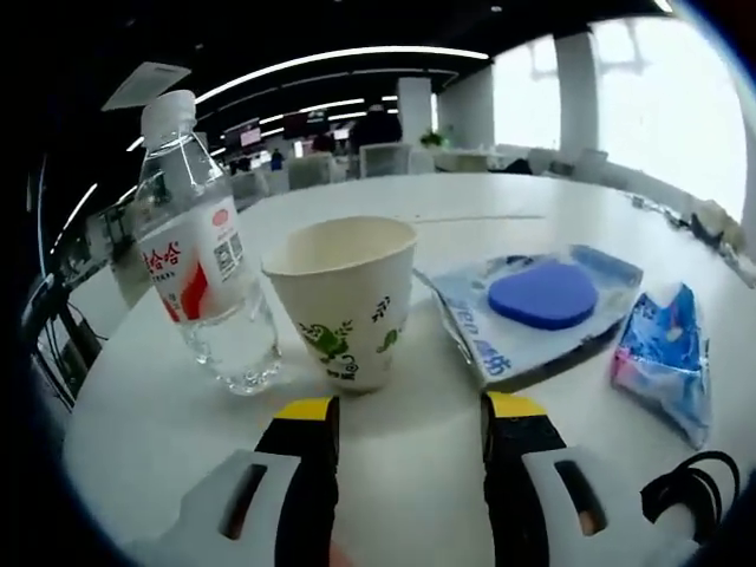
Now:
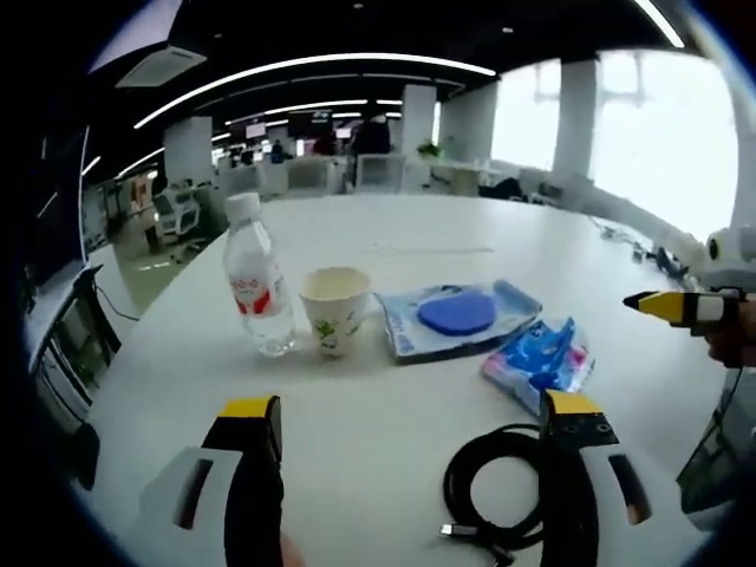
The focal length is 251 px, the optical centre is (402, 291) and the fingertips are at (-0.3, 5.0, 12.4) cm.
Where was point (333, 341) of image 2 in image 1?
[348, 367]
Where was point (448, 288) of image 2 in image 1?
[515, 260]
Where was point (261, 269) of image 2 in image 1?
[186, 222]
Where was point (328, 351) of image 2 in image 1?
[344, 384]
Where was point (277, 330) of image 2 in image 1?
[242, 347]
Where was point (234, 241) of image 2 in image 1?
[147, 180]
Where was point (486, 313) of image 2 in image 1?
[584, 290]
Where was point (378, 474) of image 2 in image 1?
out of view
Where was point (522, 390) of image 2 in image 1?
[676, 399]
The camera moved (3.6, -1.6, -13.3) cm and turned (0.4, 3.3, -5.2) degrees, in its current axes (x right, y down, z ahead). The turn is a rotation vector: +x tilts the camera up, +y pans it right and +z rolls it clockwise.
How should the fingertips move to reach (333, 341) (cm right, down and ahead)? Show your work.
In image 1: (348, 367)
Lens distortion: small
With the camera's turn undone = (348, 367) rotated by (-0.4, -3.3, 5.2) degrees = (326, 364)
Disparity in y = 364 - 341 = 23 px
Pixels from centre = 364 - 291 = 73 px
Depth = (focal length × move down - pixels from centre × move ahead) / disparity = (251 × (-1.6) - 73 × (-13.3)) / 23 = (-401.6 - (-970.9)) / 23 = 569.3 / 23 = 24.8 cm
Right of the camera ≈ -7.0 cm
Down from the camera ≈ 5.1 cm
Offset = (right, down, depth) - fingertips = (-7.0, 5.1, 24.8) - (-0.3, 5.0, 12.4) = (-6.7, 0.1, 12.4) cm
Between the fingers? no
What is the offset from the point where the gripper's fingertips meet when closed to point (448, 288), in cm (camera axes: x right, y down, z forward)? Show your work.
In image 1: (515, 260)
Lens distortion: too large to triangulate
Depth by eye ≈ 37.6 cm
Right of the camera = (x - centre x) × depth / focal length = (448 - 402) × 37.6 / 251 = 6.9 cm
Down from the camera = (y - centre y) × depth / focal length = (288 - 291) × 37.6 / 251 = -0.4 cm
Offset = (right, down, depth) - fingertips = (6.9, -0.4, 37.6) - (-0.3, 5.0, 12.4) = (7.2, -5.4, 25.2) cm
Between the fingers? no
